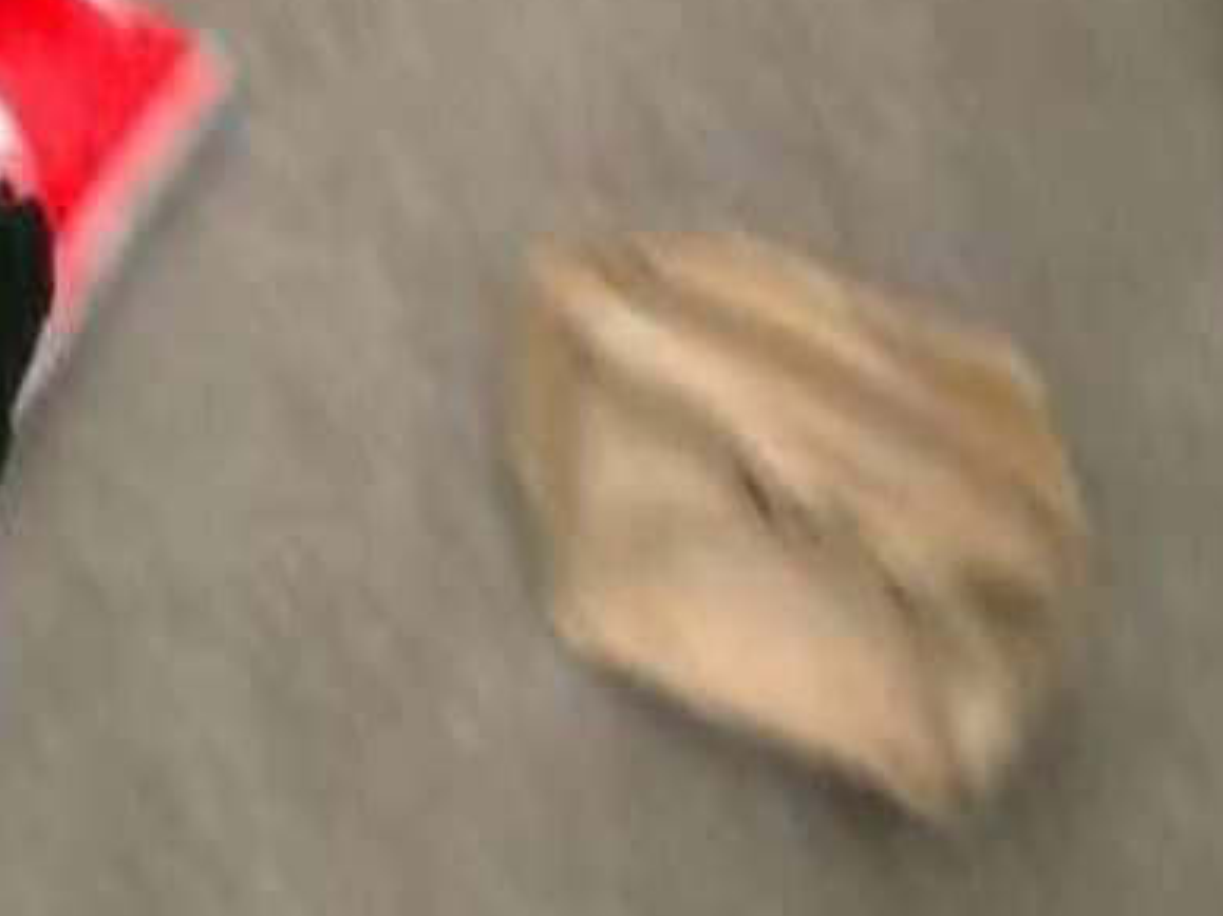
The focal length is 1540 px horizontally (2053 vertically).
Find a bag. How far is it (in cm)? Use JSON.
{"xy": [796, 511], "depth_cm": 39.9}
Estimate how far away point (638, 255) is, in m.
0.432
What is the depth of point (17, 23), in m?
0.501
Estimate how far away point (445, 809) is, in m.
0.421
